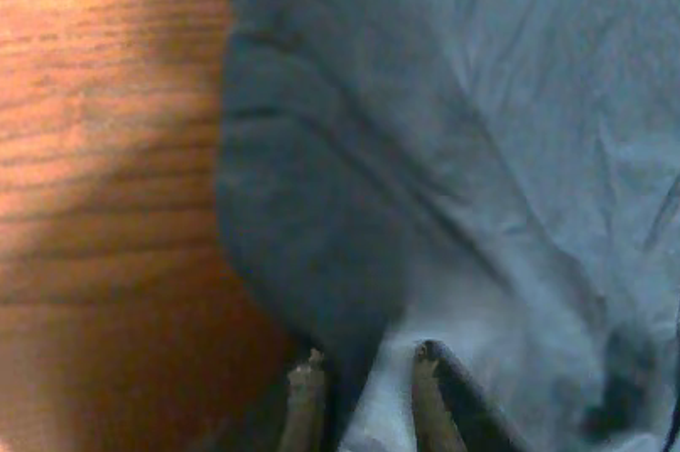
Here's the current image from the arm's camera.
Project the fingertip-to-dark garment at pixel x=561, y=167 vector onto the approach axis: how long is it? about 137 mm
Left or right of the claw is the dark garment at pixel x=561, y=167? right
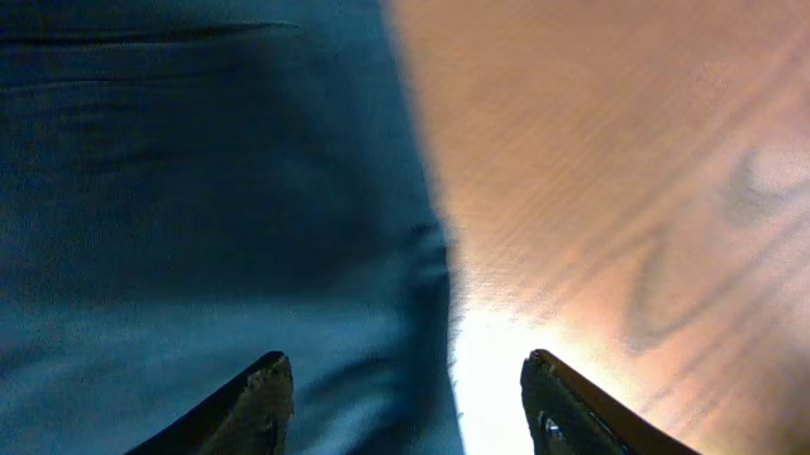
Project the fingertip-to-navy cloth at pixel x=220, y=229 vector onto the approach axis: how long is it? about 71 mm
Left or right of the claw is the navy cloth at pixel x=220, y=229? left
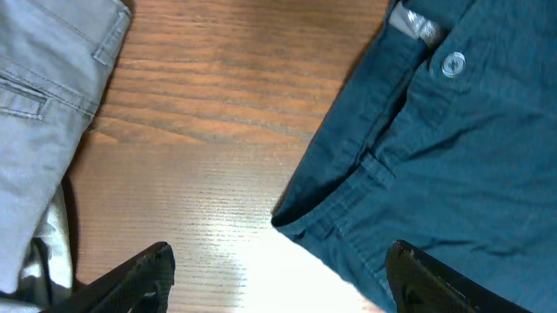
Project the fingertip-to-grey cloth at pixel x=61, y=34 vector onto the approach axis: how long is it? about 155 mm
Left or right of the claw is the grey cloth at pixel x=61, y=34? left
